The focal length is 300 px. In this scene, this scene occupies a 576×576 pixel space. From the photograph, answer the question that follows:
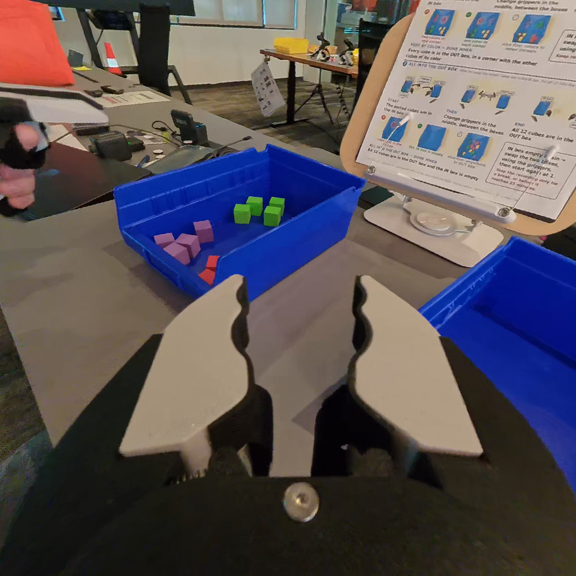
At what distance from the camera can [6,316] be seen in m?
0.364

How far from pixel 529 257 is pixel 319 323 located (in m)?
0.259

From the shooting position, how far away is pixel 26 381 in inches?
42.41

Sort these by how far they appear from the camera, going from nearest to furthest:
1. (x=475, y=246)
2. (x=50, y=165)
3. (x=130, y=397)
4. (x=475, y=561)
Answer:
1. (x=475, y=561)
2. (x=130, y=397)
3. (x=475, y=246)
4. (x=50, y=165)

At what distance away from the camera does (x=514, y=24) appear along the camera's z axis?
374mm

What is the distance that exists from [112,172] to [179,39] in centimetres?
513.4

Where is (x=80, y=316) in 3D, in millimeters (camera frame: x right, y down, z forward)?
(-248, 35, 367)

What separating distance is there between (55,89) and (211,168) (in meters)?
0.201

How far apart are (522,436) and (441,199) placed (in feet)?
1.359

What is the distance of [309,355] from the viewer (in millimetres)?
333

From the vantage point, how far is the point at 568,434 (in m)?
0.269

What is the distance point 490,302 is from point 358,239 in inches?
8.84

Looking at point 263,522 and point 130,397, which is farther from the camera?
point 130,397

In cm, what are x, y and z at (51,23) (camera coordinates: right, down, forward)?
(-102.3, -114.9, 138.0)

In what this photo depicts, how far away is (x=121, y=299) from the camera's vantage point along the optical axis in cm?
39.1

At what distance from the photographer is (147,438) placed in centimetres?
6.4

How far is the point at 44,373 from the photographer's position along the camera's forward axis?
31.0 cm

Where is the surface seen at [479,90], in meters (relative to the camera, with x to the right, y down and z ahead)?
(0.257, -0.263, 0.393)

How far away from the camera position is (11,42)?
50.99 inches

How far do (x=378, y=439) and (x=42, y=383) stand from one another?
357mm

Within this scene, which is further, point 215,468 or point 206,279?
point 206,279

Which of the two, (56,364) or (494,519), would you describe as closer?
(494,519)

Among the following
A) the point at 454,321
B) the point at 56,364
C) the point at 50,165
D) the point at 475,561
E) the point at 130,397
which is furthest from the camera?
the point at 50,165
